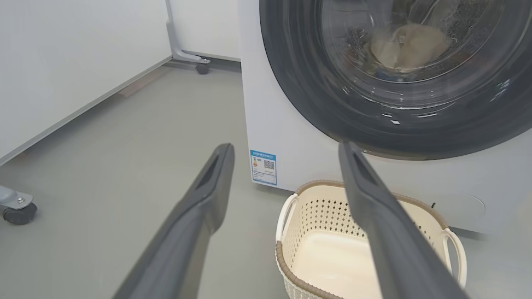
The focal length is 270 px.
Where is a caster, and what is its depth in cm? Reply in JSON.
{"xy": [17, 216], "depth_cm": 45.2}
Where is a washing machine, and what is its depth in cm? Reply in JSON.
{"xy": [382, 55], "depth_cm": 47.2}
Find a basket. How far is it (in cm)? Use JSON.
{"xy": [323, 253], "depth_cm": 52.6}
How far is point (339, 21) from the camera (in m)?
0.45
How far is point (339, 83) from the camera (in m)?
0.48
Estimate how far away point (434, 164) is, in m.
0.51
